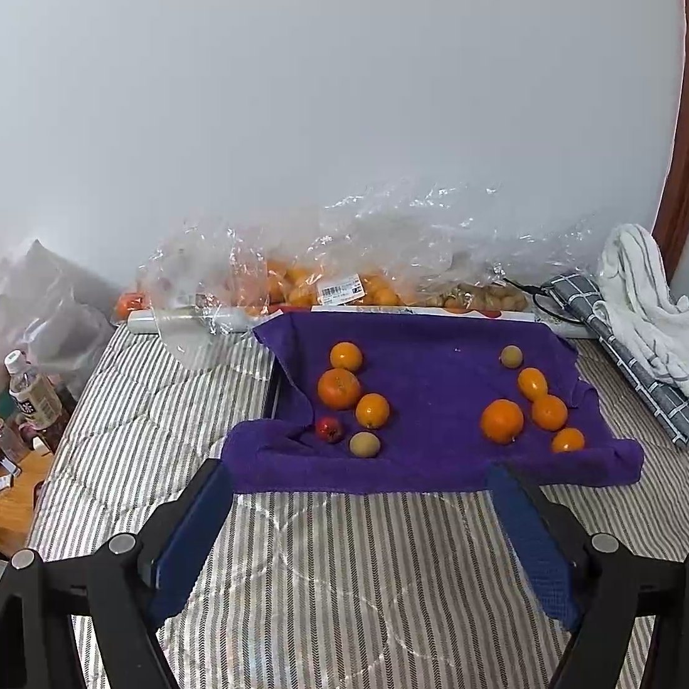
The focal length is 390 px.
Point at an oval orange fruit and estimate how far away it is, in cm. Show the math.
Pixel: (503, 419)
Edge pixels: (487, 437), (517, 404)
Apparent size = sqrt((517 - 487)^2 + (437 - 404)^2) = 45 px
Real size ≈ 4.0 cm
Distance = focal length * real size / apparent size = 390 * 4.0 / 45 = 34.7 cm
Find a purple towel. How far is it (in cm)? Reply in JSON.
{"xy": [437, 368], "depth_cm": 42.5}
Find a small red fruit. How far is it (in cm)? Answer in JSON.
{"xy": [329, 428], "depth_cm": 32.9}
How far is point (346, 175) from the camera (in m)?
0.49
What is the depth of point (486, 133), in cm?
46.6
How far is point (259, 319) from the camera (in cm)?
44.0
